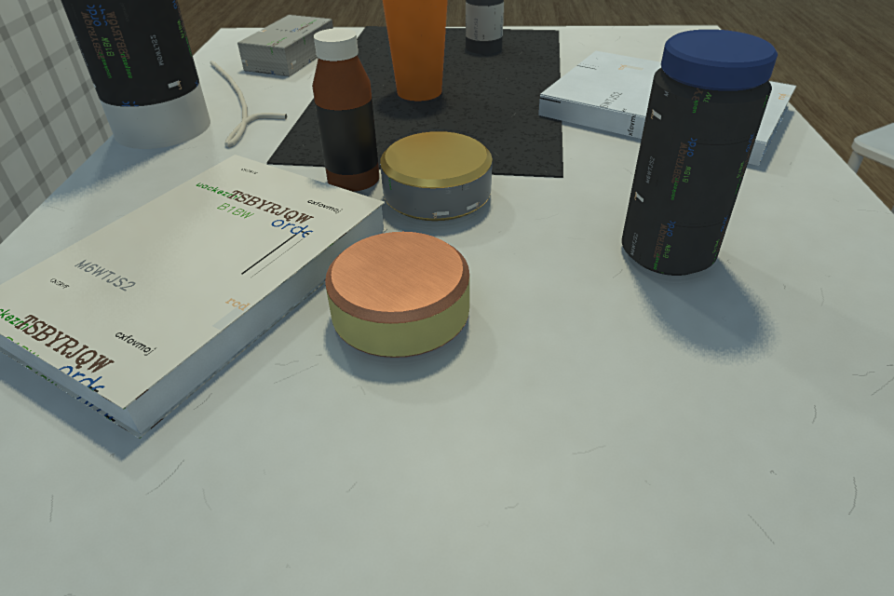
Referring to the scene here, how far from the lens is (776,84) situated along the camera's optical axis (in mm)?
598

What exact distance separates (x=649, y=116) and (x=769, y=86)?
0.06 m

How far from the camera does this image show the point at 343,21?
12.793ft

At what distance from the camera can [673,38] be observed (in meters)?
0.35

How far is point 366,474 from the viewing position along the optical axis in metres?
0.30

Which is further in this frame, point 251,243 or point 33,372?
point 251,243

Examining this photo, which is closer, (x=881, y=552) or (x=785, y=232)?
(x=881, y=552)

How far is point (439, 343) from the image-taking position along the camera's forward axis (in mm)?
355

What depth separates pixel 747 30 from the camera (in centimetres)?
363.4

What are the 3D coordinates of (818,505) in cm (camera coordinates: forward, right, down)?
(28.2, 16.8, 9.4)

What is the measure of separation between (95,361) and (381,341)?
14.9 centimetres

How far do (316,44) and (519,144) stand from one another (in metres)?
0.20

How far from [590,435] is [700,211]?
0.16m

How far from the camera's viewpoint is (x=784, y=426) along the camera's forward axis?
12.42 inches

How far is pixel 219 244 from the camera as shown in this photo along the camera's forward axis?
1.333 ft

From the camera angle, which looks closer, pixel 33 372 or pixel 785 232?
pixel 33 372

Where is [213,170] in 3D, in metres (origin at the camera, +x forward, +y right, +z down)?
(0.483, -0.181, -0.099)

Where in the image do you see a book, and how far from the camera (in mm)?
(179, 287), 373 mm

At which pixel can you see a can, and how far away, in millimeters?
[399, 293], 347 millimeters
